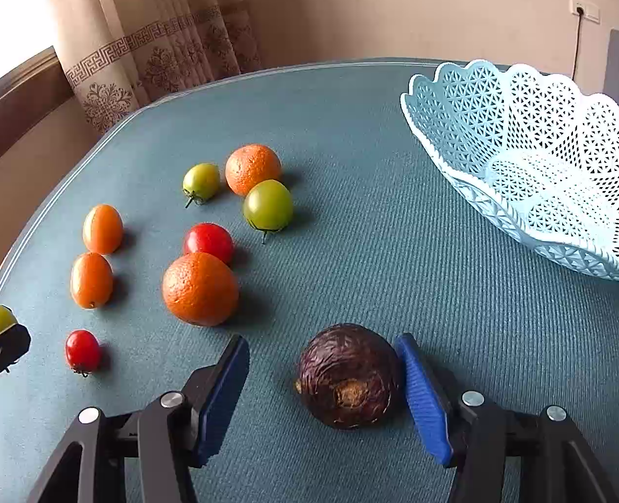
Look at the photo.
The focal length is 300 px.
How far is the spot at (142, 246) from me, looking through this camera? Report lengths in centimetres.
20.8 centimetres
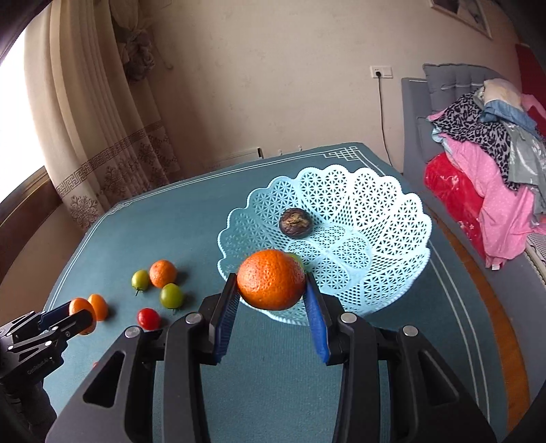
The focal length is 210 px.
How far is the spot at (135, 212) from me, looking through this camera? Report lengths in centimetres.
46.1 centimetres
